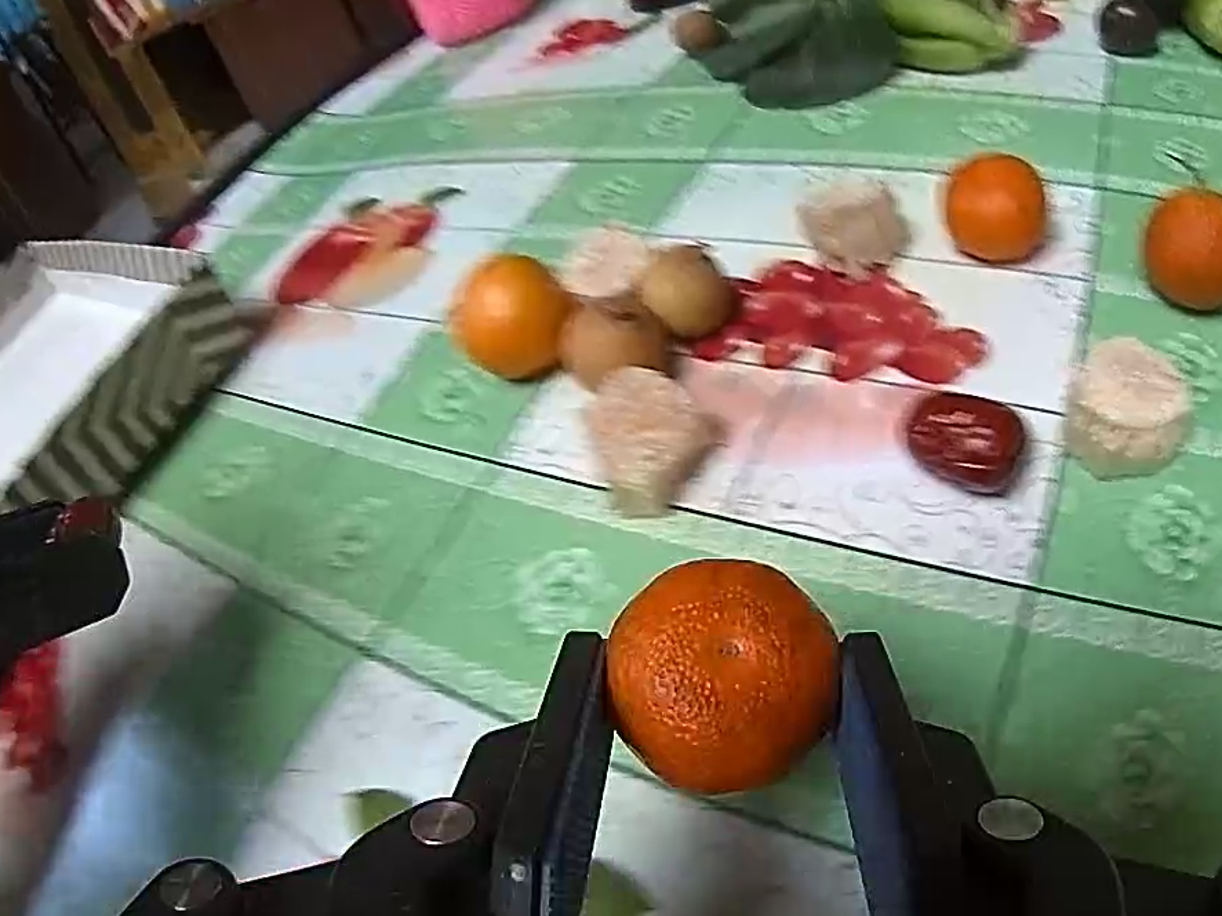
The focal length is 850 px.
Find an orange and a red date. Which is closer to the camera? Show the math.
Orange: at (717, 657), depth ≈ 10.5 cm
Red date: at (971, 439), depth ≈ 16.8 cm
Depths: 10.5 < 16.8
Answer: orange
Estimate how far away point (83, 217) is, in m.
2.92
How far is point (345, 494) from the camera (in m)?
0.23
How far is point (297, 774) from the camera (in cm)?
16.4
